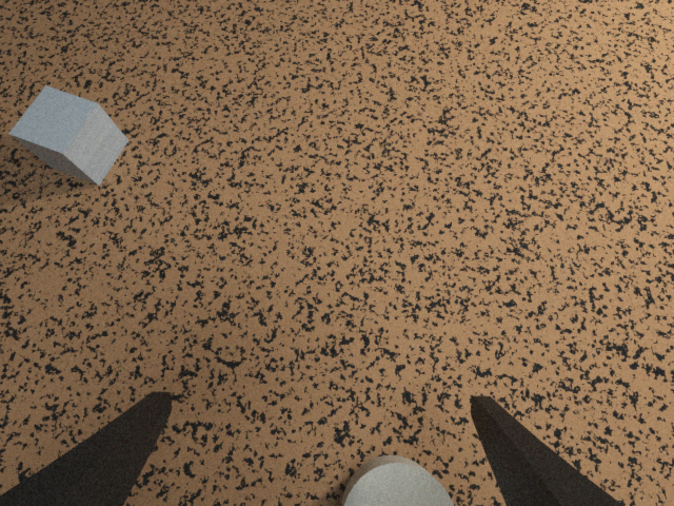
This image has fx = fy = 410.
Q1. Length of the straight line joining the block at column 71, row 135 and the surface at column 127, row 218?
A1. roughly 52 millimetres

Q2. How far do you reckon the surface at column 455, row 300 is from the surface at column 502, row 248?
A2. roughly 42 millimetres

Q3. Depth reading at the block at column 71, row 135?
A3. roughly 219 millimetres

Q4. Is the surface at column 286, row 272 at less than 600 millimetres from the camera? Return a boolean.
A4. true

